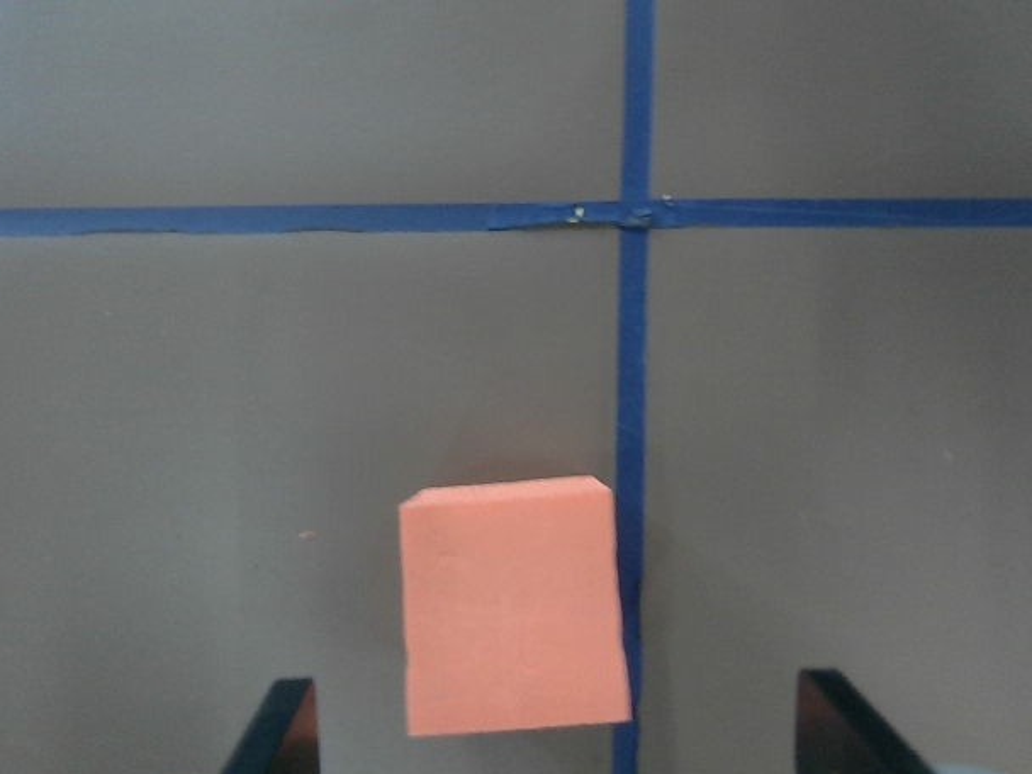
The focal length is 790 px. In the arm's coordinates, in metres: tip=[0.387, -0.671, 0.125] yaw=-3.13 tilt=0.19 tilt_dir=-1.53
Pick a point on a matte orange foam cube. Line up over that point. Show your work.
Matte orange foam cube: at (510, 564)
Where the gripper would land: (540, 642)
Offset right in the picture ≈ -0.008 m
Offset up in the picture ≈ 0.021 m
Picture right, in the arm's axes = (cos(yaw), sin(yaw)) = (cos(-3.13), sin(-3.13)) = (-1.000, -0.012)
Picture up, in the arm's axes = (-sin(yaw), cos(yaw)) = (0.012, -1.000)
Move = offset right × picture right + offset up × picture up = -0.008 × (-1.000, -0.012) + 0.021 × (0.012, -1.000) = (0.008, -0.021) m
Target = tip + move = (0.387, -0.671) + (0.008, -0.021) = (0.395, -0.692) m
Distance to move = √(0.008² + (-0.021)²) = 0.022 m
Already lined up (within 0.02 m)? 0.022 ≥ 0.02, so no
